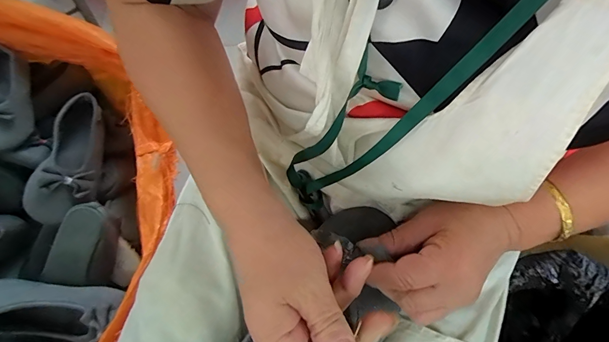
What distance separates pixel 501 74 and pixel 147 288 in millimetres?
309

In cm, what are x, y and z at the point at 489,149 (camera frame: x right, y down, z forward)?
(10.4, -1.2, 19.2)

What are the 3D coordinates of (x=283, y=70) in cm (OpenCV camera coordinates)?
(-1.7, -8.0, 27.4)

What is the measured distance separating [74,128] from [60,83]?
0.145 metres

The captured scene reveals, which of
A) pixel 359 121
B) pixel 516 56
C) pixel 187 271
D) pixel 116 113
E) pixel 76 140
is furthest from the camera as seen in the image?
pixel 116 113

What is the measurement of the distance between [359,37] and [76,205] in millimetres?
539

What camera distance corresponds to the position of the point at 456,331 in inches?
11.43

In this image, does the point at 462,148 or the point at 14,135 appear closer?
the point at 462,148

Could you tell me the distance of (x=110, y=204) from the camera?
0.639 m

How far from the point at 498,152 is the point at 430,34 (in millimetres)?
77

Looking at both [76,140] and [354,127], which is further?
[76,140]

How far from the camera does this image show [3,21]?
63.1 cm

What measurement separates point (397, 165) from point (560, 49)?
116mm

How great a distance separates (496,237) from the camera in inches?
10.09

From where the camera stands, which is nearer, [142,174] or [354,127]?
[354,127]

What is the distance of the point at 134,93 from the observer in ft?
1.917

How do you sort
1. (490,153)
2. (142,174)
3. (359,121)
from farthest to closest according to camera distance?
1. (142,174)
2. (359,121)
3. (490,153)

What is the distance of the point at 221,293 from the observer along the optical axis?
29.5 cm

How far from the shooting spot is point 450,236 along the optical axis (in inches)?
9.88

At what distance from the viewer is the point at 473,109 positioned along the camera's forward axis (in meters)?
0.183

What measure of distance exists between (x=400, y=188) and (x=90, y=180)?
1.767 ft

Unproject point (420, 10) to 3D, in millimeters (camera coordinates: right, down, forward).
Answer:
(56, -77, 165)

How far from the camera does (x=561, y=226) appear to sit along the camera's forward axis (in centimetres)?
26.7
